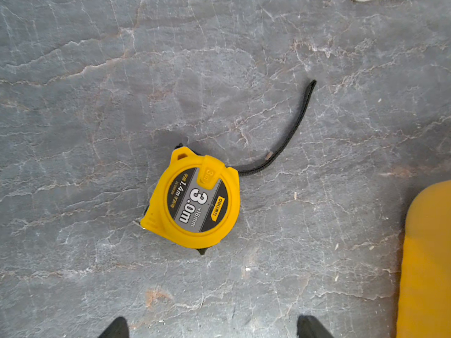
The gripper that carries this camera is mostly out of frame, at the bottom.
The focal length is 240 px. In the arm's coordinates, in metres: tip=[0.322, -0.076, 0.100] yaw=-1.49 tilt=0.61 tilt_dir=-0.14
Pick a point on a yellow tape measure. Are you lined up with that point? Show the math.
Yellow tape measure: at (194, 206)
Going straight down, the gripper lands at: (193, 283)
Error right in the picture ≈ -0.003 m
Error up in the picture ≈ 0.052 m
Picture right, in the arm's axes = (cos(yaw), sin(yaw)) = (cos(-1.49), sin(-1.49)) = (0.081, -0.997)
Picture up, in the arm's axes = (-sin(yaw), cos(yaw)) = (0.997, 0.081)
Move = error right * picture right + error up * picture up = -0.003 * (0.081, -0.997) + 0.052 * (0.997, 0.081) = (0.052, 0.007) m
New position = tip + move = (0.322, -0.076) + (0.052, 0.007) = (0.374, -0.069) m
Distance to move = sqrt(0.052^2 + 0.007^2) = 0.052 m
Lined up (within 0.02 m)? 0.052 >= 0.02, so no
